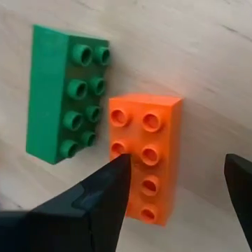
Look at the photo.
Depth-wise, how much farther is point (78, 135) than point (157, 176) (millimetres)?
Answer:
~24 mm
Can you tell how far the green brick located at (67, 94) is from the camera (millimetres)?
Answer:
~109 mm
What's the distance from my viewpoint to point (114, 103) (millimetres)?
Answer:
~104 mm
